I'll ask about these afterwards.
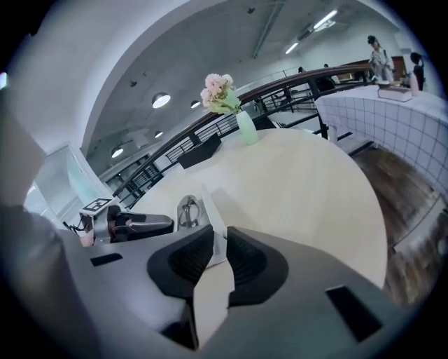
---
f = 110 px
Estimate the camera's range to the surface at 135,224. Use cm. 13.6 cm
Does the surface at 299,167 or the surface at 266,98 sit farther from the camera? the surface at 266,98
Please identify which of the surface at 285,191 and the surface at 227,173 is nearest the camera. the surface at 285,191
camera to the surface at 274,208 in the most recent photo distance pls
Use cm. 14.0 cm
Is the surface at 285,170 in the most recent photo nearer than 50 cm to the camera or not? yes
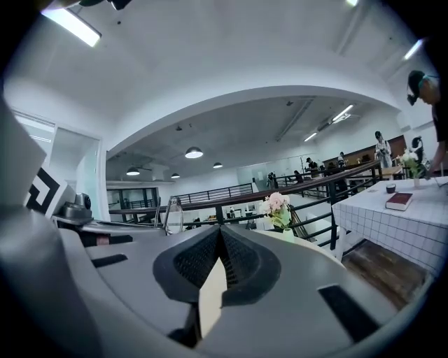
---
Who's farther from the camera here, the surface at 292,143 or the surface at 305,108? the surface at 292,143
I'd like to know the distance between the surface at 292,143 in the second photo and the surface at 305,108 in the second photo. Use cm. 257.8 cm
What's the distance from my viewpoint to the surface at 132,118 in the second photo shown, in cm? 128.6 cm
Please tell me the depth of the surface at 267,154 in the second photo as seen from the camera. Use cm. 540.2 cm
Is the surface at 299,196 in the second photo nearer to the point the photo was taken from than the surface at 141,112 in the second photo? no
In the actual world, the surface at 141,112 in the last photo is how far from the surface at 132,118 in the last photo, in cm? 21.5 cm
